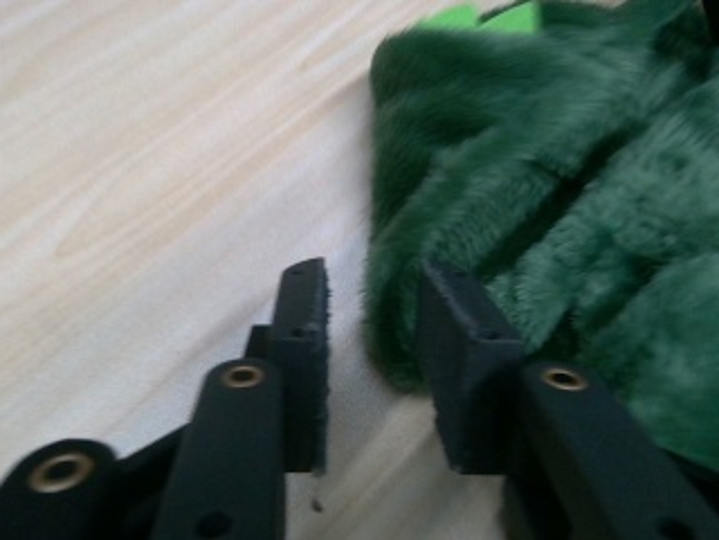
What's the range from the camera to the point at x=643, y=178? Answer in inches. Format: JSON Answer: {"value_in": 4.4}
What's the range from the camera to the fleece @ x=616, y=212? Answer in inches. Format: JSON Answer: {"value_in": 4.3}
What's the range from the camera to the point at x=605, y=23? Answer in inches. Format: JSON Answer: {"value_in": 5.1}
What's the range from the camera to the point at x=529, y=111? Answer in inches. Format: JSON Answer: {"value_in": 4.5}
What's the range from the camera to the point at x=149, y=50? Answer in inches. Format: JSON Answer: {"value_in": 6.7}
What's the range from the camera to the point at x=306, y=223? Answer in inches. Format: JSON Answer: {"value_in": 5.5}
